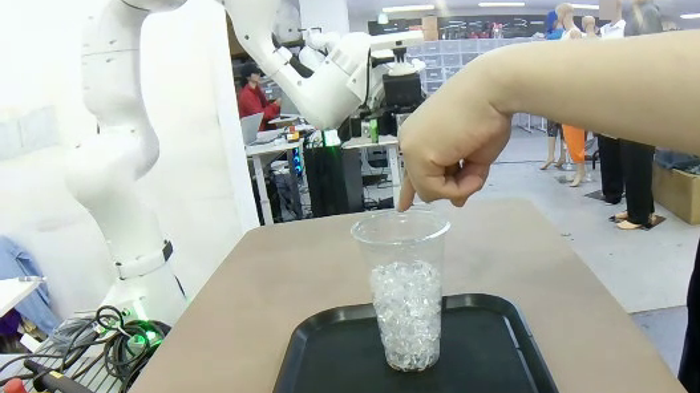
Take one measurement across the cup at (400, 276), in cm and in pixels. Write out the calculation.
Real size ≈ 15.1 cm
Edges: (400, 211), (400, 369)
Size in pixels = 369 - 211 = 158 px
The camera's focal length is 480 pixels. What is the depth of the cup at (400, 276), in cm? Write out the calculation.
Depth = focal length * real size / size in pixels = 480 * 15.1 / 158 = 45.9 cm
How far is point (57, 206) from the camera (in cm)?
180.5
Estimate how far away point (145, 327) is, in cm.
76.6
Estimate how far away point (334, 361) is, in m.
0.491
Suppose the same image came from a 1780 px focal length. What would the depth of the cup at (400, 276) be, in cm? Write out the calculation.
Depth = focal length * real size / size in pixels = 1780 * 15.1 / 158 = 170.1 cm
